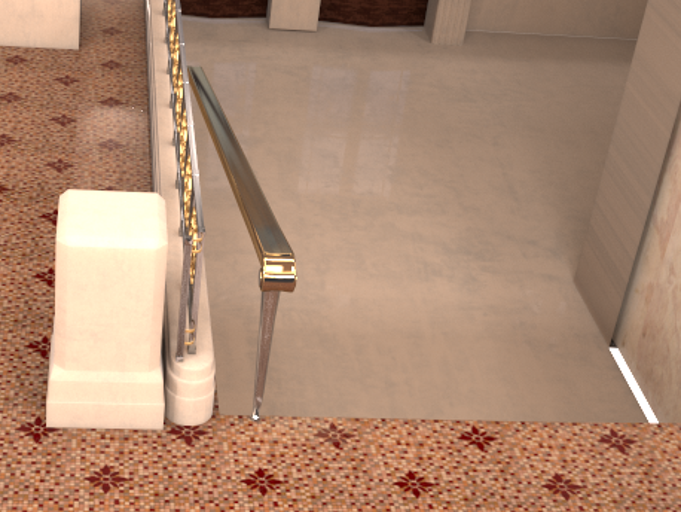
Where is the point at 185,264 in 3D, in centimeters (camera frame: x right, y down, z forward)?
(-56, 3, 468)

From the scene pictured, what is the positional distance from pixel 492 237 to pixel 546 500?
8.06 metres

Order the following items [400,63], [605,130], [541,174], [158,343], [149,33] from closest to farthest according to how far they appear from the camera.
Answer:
[158,343] → [149,33] → [541,174] → [605,130] → [400,63]

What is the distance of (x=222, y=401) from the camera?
10.0 metres

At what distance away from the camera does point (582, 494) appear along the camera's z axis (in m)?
4.95

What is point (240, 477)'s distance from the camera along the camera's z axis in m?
4.77

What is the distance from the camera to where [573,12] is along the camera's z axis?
17.8 metres

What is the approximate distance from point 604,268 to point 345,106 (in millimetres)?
4537

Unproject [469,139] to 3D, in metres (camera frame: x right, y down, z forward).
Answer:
(1.41, -1.29, 14.73)

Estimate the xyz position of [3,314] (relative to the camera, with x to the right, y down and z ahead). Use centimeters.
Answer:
(-143, 25, 546)

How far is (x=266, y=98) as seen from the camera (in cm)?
1501

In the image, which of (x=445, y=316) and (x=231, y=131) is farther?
(x=445, y=316)

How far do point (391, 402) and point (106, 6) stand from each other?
380cm

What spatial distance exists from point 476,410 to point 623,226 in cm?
212

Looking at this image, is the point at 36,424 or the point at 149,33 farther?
the point at 149,33

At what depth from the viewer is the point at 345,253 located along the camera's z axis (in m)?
12.2

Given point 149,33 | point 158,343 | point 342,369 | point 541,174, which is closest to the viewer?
point 158,343

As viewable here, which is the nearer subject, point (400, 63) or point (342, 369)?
point (342, 369)

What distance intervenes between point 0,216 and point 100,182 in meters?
0.61

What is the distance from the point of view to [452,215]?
517 inches

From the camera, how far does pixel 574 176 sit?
46.7 feet

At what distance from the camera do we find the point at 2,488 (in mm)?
4535

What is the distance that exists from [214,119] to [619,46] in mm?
11735
